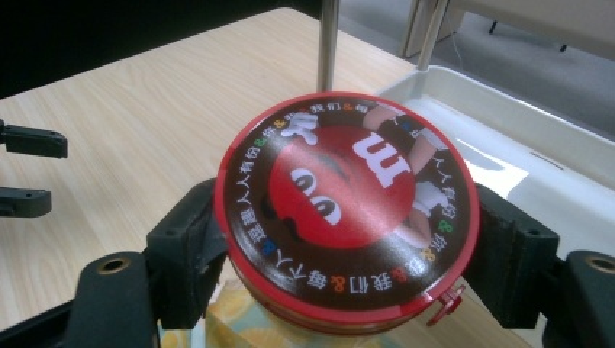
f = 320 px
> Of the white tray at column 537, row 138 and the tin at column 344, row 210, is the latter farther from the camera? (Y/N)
N
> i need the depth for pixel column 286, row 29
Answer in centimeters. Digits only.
57.6
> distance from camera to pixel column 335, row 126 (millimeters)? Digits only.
89
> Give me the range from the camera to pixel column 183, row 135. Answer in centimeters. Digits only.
39.0
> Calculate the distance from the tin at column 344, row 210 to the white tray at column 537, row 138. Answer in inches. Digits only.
13.4
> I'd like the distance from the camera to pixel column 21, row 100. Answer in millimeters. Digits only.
432
